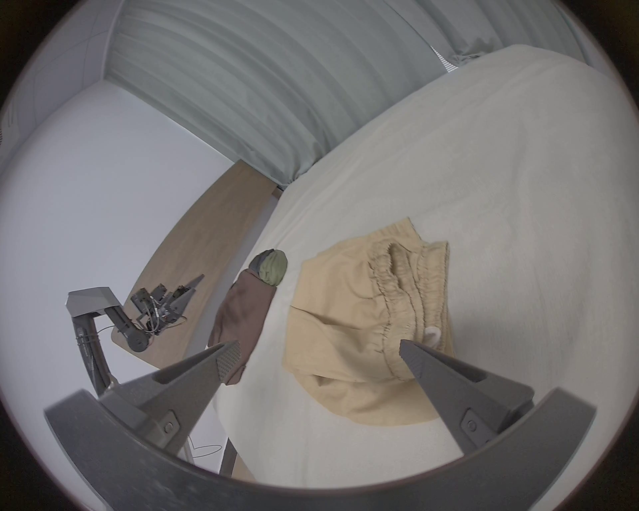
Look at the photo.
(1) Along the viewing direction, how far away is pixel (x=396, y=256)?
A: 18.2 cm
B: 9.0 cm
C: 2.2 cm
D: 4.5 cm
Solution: A
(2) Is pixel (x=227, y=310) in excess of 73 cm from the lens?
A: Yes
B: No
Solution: B
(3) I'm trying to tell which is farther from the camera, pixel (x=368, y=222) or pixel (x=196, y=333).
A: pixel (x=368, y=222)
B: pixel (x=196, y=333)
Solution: B
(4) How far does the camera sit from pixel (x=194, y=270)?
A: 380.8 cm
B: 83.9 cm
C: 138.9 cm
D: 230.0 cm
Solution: B
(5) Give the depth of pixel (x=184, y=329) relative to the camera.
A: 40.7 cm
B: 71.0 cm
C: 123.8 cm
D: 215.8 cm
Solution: B
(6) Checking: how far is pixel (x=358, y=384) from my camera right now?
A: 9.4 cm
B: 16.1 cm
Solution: B
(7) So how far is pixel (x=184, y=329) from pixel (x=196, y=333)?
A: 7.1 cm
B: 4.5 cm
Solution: A
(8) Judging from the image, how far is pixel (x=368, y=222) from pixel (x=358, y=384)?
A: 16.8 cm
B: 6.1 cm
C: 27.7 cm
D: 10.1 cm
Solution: C
